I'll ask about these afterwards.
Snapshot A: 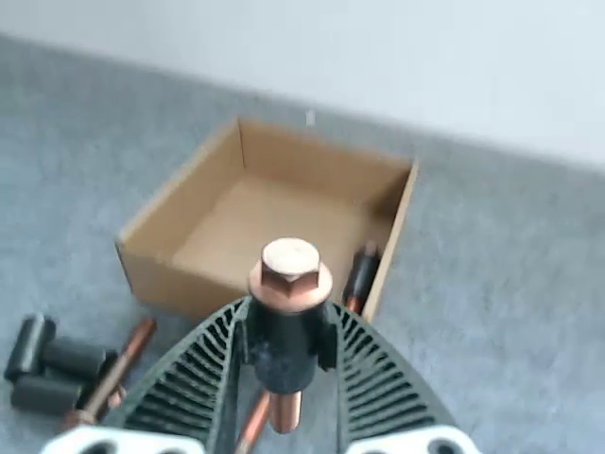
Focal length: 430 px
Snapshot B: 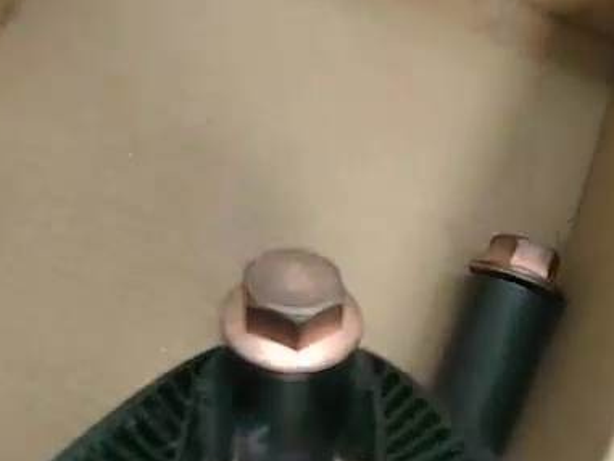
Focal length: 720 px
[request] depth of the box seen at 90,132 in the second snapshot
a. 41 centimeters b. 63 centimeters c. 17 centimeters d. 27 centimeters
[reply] c
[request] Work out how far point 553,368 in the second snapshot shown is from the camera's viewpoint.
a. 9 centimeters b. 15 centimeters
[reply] b
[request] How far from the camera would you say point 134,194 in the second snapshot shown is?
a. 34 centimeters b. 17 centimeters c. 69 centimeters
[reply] b
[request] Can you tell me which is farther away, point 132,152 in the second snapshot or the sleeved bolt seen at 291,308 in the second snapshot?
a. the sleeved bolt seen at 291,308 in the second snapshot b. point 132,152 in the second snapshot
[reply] b
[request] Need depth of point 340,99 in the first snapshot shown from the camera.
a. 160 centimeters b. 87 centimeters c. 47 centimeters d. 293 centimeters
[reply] c
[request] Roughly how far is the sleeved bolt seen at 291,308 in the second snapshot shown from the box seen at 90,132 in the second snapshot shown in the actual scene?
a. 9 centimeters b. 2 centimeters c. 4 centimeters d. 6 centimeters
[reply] a
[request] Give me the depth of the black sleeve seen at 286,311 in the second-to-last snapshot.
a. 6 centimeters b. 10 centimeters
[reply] b
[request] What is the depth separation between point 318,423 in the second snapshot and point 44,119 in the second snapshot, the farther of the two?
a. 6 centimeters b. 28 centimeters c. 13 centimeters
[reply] a
